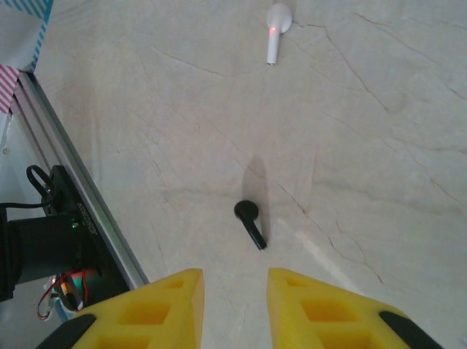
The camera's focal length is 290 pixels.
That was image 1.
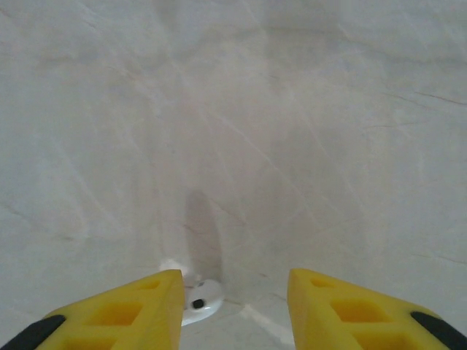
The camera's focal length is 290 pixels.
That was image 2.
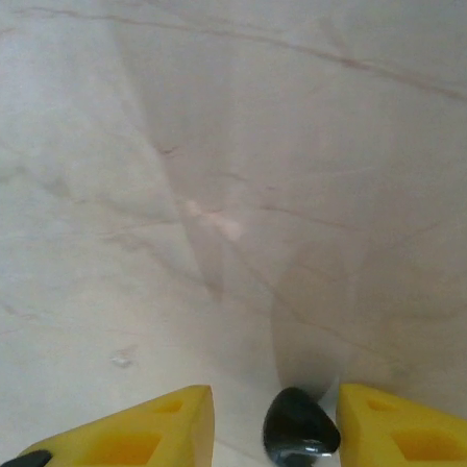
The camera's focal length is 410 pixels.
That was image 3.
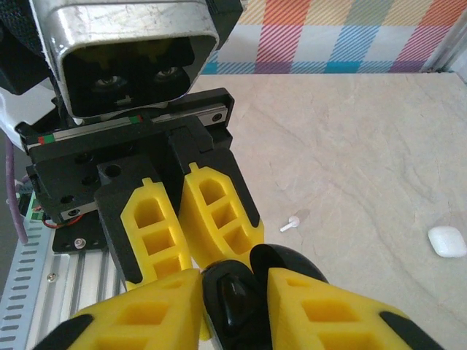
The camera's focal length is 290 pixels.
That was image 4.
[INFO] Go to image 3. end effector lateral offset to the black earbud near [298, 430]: 0.5 cm right
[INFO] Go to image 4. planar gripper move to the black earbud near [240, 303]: 0.2 cm right, 0.1 cm down
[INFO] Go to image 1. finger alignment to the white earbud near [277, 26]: 2.5 cm right, 7.8 cm up
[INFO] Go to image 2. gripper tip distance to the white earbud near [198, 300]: 4.8 cm
